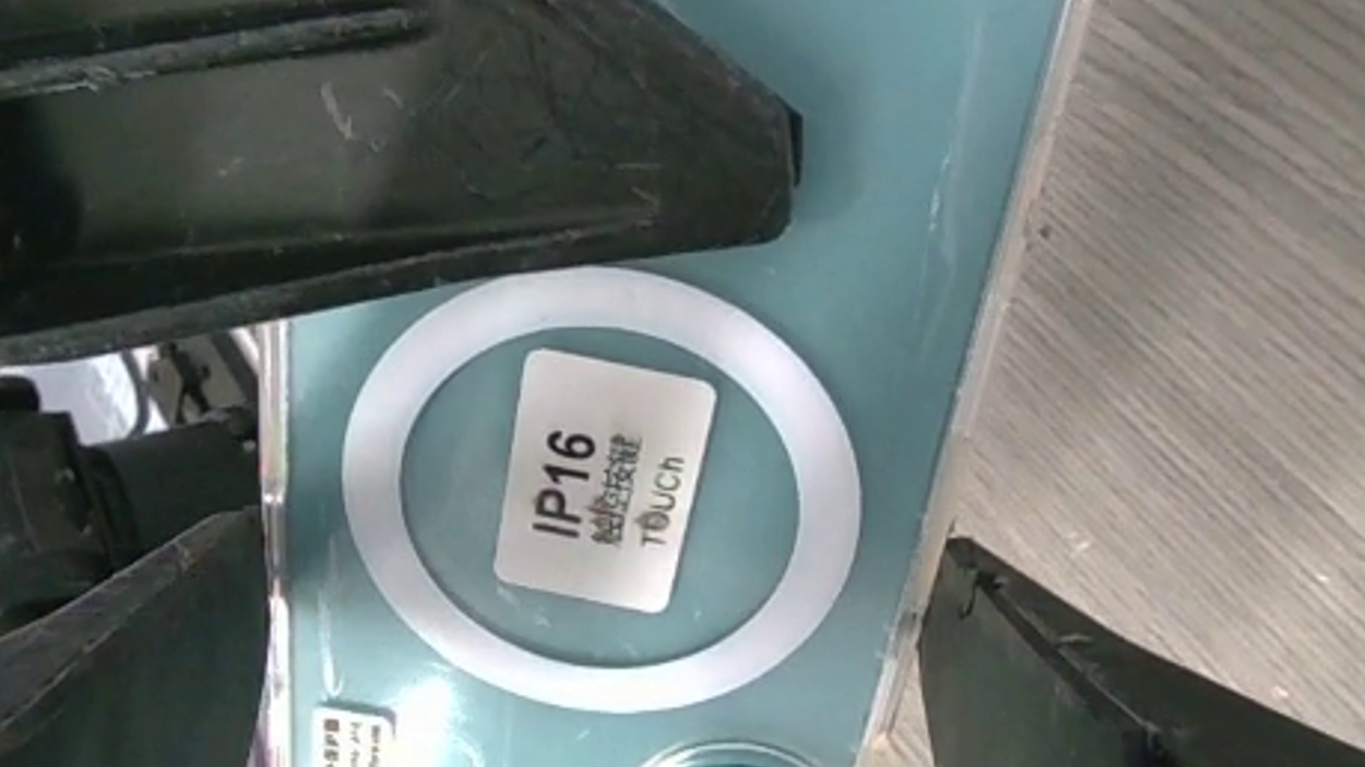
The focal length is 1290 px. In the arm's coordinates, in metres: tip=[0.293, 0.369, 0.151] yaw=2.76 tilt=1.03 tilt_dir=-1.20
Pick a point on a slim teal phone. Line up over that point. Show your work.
Slim teal phone: pixel (608, 459)
Where the gripper would land: (593, 551)
Offset right in the image ≈ 0.011 m
Offset up in the image ≈ 0.015 m
Image right, in the arm's axes = (cos(yaw), sin(yaw)) = (cos(2.76), sin(2.76)) = (-0.928, 0.372)
Image up, in the arm's axes = (-sin(yaw), cos(yaw)) = (-0.372, -0.928)
Move = offset right × image right + offset up × image up = 0.011 × (-0.928, 0.372) + 0.015 × (-0.372, -0.928) = (-0.016, -0.010) m
Target = tip + move = (0.293, 0.369) + (-0.016, -0.010) = (0.277, 0.359) m
Length of the move = √((-0.016)² + (-0.010)²) = 0.019 m
Lined up before the move (within 0.02 m)? 0.019 < 0.02, so yes
